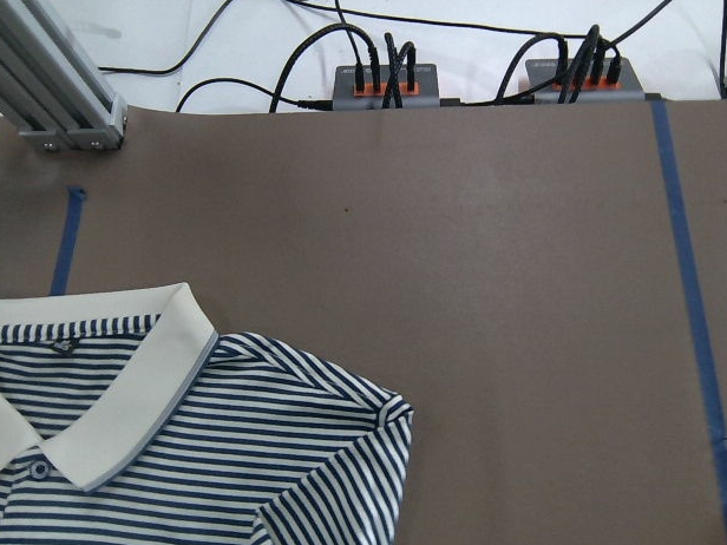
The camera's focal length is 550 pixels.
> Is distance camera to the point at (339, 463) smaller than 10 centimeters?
no
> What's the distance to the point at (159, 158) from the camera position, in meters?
0.382 meters
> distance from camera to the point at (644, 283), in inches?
13.3 inches
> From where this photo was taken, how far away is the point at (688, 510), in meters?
0.294 meters
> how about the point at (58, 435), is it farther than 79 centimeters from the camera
no
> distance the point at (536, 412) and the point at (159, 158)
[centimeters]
29.8 centimeters
